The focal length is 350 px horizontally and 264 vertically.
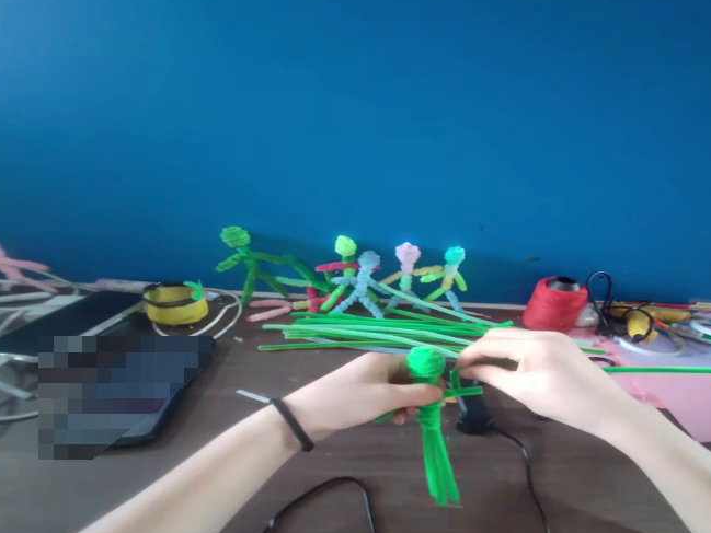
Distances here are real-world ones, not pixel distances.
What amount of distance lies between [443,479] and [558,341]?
0.149m

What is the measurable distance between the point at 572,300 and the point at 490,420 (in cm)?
22.5

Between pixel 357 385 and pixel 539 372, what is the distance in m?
0.114

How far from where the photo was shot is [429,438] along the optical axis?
0.723 ft

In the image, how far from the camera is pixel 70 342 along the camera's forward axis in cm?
46.1

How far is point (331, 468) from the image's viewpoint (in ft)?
0.838

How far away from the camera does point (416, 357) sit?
0.769 ft

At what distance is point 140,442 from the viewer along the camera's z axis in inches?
11.73

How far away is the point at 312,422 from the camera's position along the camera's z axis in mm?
195

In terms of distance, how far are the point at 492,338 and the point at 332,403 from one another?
0.378 ft

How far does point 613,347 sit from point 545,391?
0.956 ft

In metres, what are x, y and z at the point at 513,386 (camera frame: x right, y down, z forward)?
(0.101, 0.103, 0.200)

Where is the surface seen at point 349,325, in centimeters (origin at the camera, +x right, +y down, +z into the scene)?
(-0.7, 9.8, 44.1)

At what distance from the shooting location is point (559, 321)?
39.4 cm

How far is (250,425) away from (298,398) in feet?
0.098

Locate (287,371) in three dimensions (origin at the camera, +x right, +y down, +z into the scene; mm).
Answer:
(-73, 152, 383)

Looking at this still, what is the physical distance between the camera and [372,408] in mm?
199

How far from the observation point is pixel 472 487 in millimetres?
226
